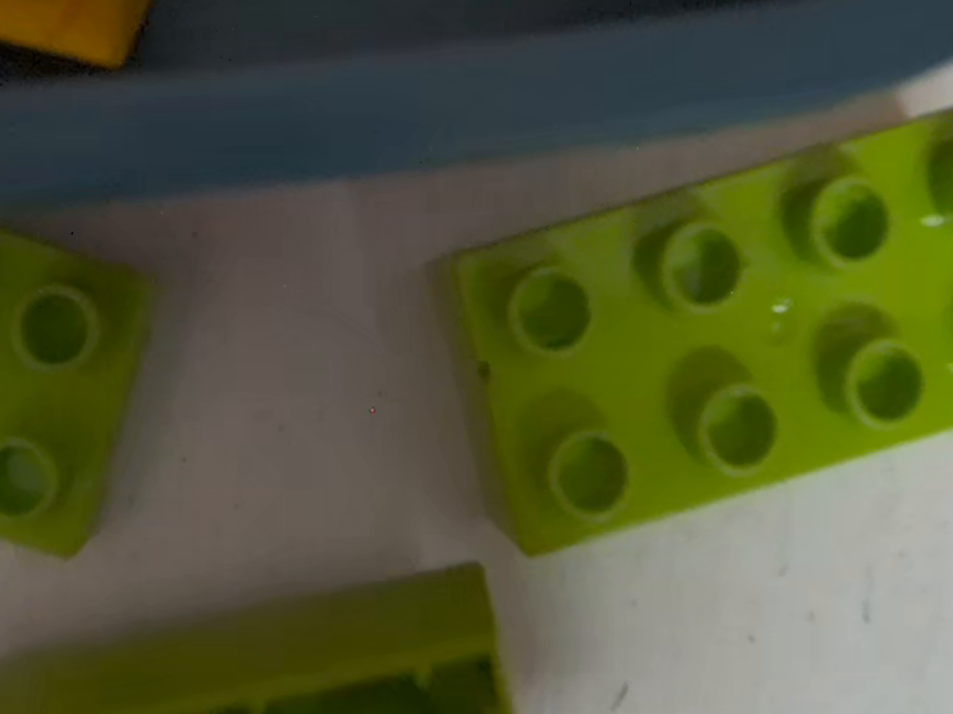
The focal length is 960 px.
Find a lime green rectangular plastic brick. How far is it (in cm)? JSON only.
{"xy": [724, 335], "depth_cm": 10.2}
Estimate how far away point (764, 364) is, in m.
0.102
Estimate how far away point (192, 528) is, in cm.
11.9
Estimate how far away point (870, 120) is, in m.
0.121
